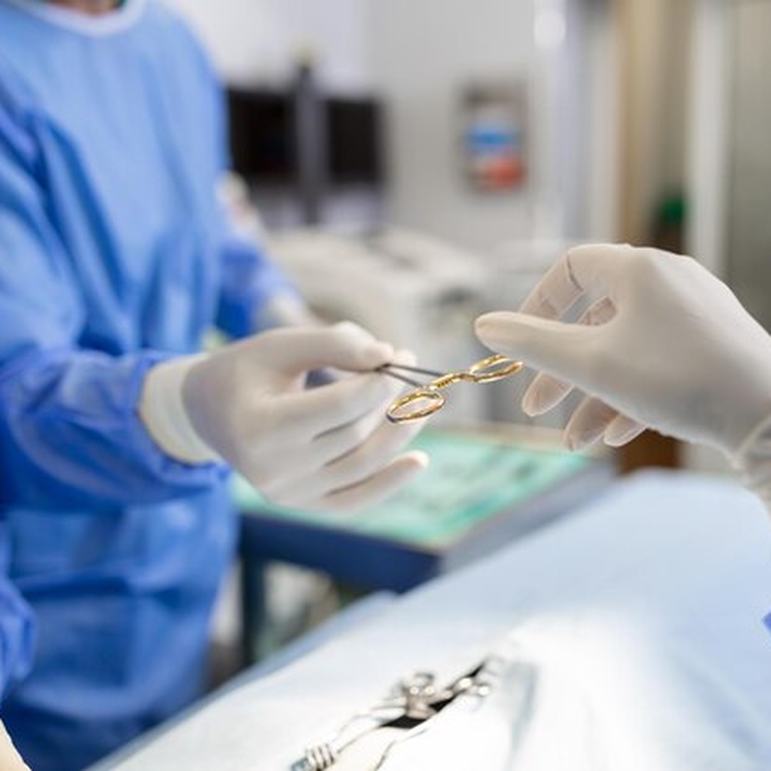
**Between the black monitor screen at pixel (x=278, y=139) and the white latex glove at pixel (x=707, y=394), which is nearer the lens?**
The white latex glove.

